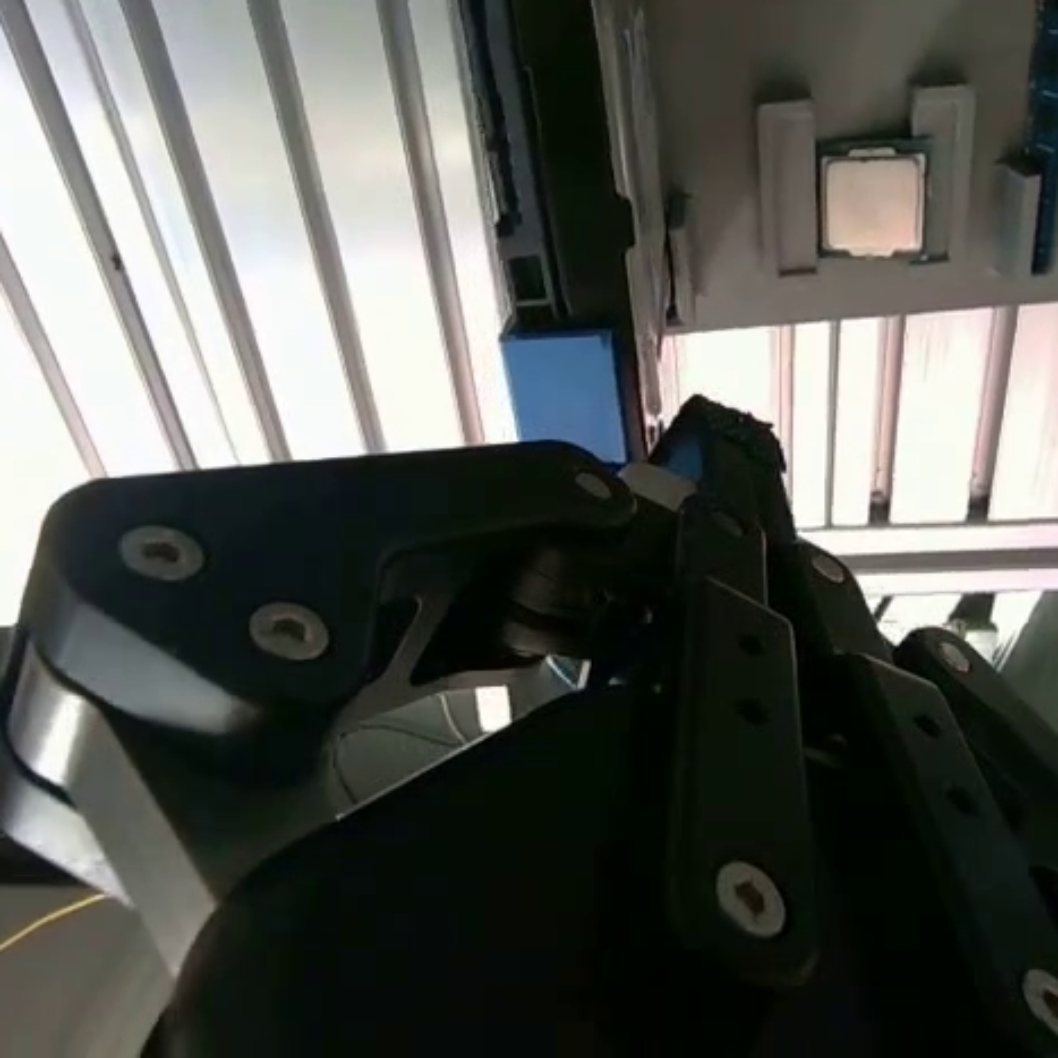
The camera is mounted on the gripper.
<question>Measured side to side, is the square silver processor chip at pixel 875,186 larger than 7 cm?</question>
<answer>Nope.</answer>
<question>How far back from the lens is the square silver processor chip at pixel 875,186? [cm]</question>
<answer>Estimated at 28.1 cm.</answer>
